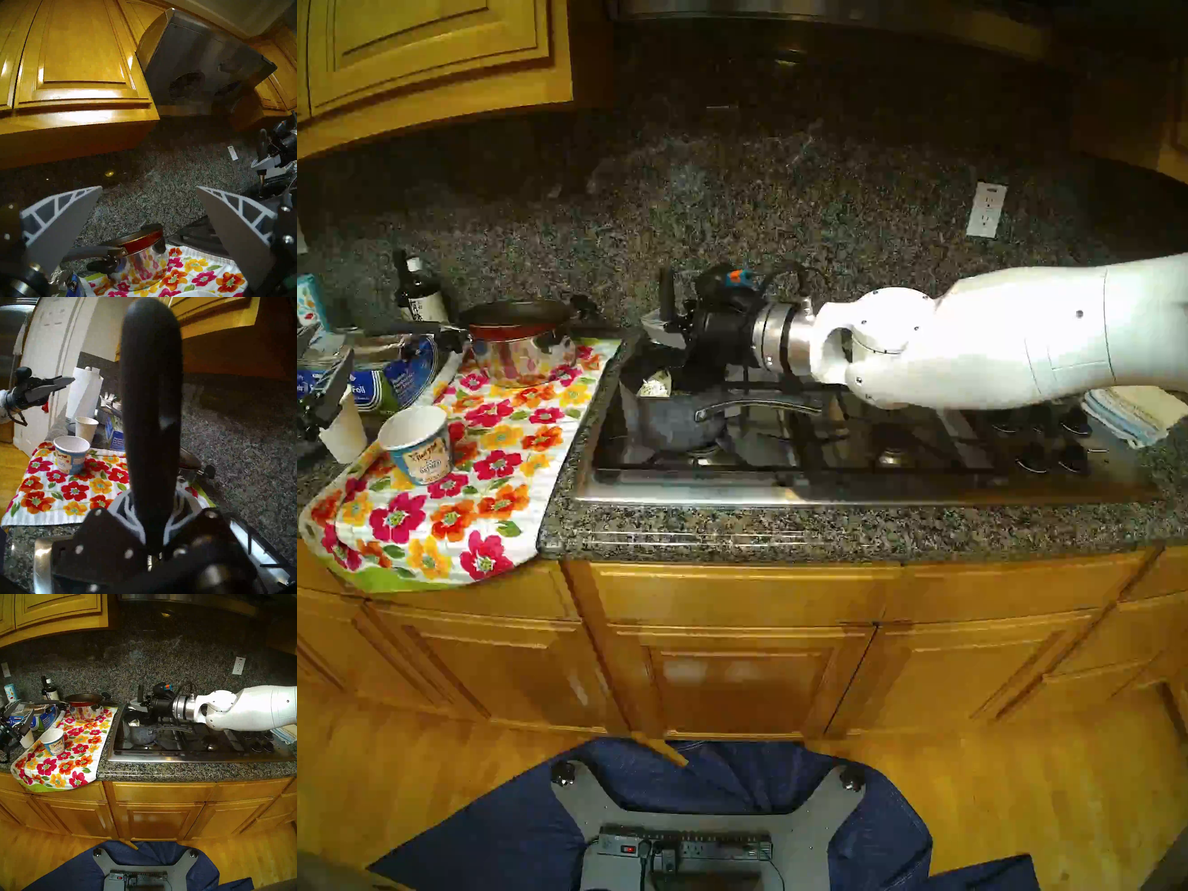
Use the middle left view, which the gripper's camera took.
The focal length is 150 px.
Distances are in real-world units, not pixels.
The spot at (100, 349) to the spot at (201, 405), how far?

Around 108.8 centimeters, point to point.

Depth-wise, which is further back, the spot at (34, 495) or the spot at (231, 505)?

the spot at (231, 505)

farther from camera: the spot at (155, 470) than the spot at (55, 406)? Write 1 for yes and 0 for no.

0

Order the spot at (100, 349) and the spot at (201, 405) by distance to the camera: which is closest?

That's the spot at (201, 405).

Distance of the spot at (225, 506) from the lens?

The spot at (225, 506) sits about 48.2 centimeters away.

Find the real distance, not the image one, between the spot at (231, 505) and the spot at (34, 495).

Around 58.7 centimeters.

